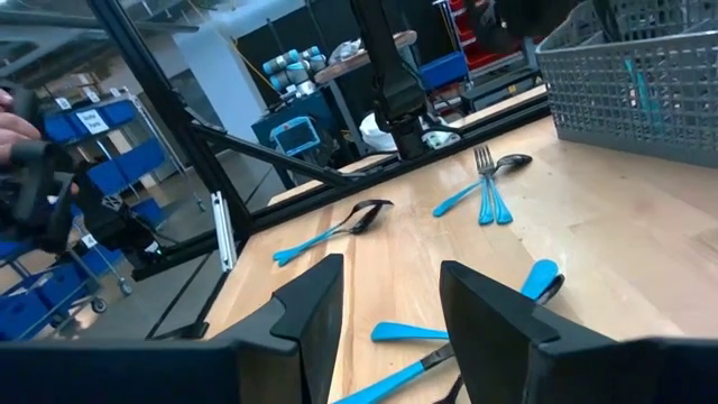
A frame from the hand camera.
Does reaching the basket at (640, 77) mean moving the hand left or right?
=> right
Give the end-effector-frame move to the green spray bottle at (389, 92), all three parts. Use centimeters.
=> I can't spot any green spray bottle.
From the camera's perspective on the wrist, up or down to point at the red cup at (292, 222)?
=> The camera can't see the red cup from here.
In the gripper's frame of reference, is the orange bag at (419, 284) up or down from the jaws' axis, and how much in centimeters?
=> I can't see the orange bag here.
